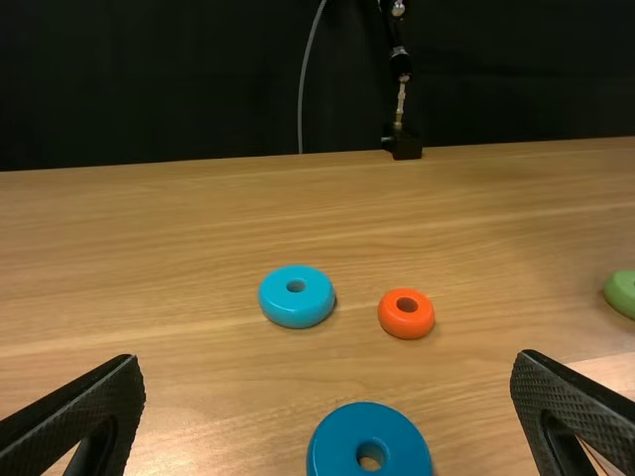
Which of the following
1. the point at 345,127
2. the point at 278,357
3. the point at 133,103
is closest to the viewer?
the point at 278,357

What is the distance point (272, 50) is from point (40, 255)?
44.0cm

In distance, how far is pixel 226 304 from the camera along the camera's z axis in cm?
32.2

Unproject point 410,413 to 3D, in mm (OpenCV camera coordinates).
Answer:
(56, 111, 242)

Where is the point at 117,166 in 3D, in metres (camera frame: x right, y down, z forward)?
(-0.295, -0.102, 0.560)

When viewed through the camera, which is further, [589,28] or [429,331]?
[589,28]

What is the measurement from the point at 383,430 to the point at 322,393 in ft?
0.175

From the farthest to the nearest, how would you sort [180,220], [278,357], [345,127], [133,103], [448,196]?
[345,127] → [133,103] → [448,196] → [180,220] → [278,357]

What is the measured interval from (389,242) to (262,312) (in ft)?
0.523

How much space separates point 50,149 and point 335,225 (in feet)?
1.639

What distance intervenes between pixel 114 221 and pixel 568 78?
0.830 m

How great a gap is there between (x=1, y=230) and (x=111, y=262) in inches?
5.90

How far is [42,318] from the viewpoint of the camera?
11.94 inches

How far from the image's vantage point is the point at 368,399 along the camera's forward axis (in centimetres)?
25.0

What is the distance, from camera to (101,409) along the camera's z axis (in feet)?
0.218

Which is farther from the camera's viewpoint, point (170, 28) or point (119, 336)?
point (170, 28)

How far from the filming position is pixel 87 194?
482 millimetres

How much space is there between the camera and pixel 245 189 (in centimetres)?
50.2

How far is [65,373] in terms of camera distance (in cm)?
26.1

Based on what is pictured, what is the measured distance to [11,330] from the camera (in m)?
0.293

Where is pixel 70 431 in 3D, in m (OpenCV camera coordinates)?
(-0.039, 0.031, 0.061)

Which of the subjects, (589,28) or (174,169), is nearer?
(174,169)

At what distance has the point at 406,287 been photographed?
0.345 metres
